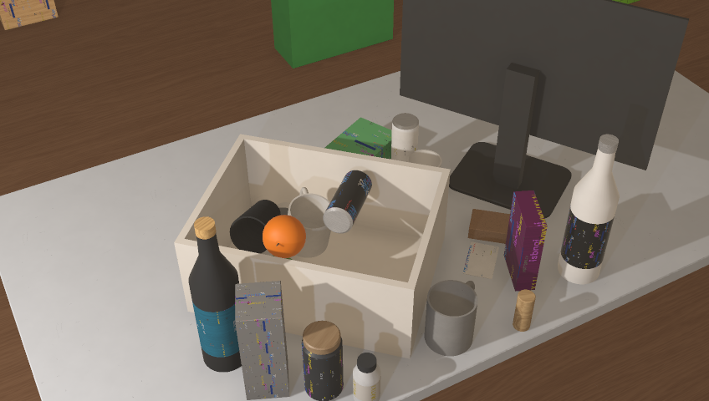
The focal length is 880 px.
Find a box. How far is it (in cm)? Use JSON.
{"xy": [524, 240], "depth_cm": 148.6}
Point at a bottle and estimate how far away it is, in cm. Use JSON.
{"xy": [214, 300], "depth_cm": 132.5}
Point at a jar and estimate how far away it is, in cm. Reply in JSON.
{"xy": [323, 360], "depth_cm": 132.3}
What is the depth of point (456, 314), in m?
1.510
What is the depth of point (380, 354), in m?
1.469
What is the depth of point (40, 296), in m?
1.569
